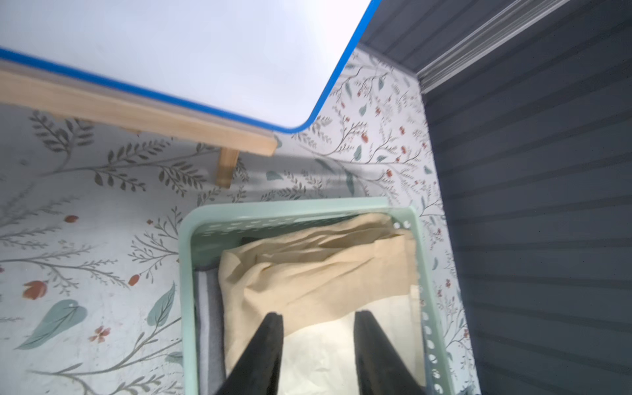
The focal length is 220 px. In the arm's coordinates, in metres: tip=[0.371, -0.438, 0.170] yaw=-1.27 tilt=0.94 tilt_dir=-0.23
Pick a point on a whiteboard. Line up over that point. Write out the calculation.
Whiteboard: at (244, 61)
Where the gripper would land: (257, 303)
Gap right in the image ≈ -0.034 m
Gap up in the image ≈ 0.135 m
Image right, in the arm's axes = (cos(yaw), sin(yaw)) = (cos(-1.27), sin(-1.27)) = (0.296, -0.955)
Image up, in the arm's axes = (-sin(yaw), cos(yaw)) = (0.955, 0.296)
Move = gap right · image right + gap up · image up = -0.034 · (0.296, -0.955) + 0.135 · (0.955, 0.296) = (0.119, 0.072) m
Target = tip + move = (0.371, -0.438) + (0.119, 0.072) = (0.490, -0.366) m
Length of the move = √(0.119² + 0.072²) = 0.139 m
Lined up before the move (within 0.02 m)? 0.139 ≥ 0.02, so no
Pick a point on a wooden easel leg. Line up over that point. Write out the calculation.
Wooden easel leg: at (229, 155)
Where the gripper would land: (257, 303)
Gap right in the image ≈ -0.023 m
Gap up in the image ≈ 0.112 m
Image right, in the arm's axes = (cos(yaw), sin(yaw)) = (cos(-1.27), sin(-1.27)) = (0.296, -0.955)
Image up, in the arm's axes = (-sin(yaw), cos(yaw)) = (0.955, 0.296)
Move = gap right · image right + gap up · image up = -0.023 · (0.296, -0.955) + 0.112 · (0.955, 0.296) = (0.100, 0.055) m
Target = tip + move = (0.371, -0.438) + (0.100, 0.055) = (0.471, -0.383) m
Length of the move = √(0.100² + 0.055²) = 0.114 m
Lined up before the move (within 0.02 m)? 0.114 ≥ 0.02, so no
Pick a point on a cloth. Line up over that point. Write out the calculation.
Cloth: at (312, 275)
Where the gripper would land: (257, 303)
Gap right in the image ≈ 0.047 m
Gap up in the image ≈ 0.017 m
Image right, in the arm's axes = (cos(yaw), sin(yaw)) = (cos(-1.27), sin(-1.27)) = (0.296, -0.955)
Image up, in the arm's axes = (-sin(yaw), cos(yaw)) = (0.955, 0.296)
Move = gap right · image right + gap up · image up = 0.047 · (0.296, -0.955) + 0.017 · (0.955, 0.296) = (0.030, -0.040) m
Target = tip + move = (0.371, -0.438) + (0.030, -0.040) = (0.401, -0.478) m
Length of the move = √(0.030² + (-0.040)²) = 0.050 m
Lined up before the move (within 0.02 m)? 0.050 ≥ 0.02, so no
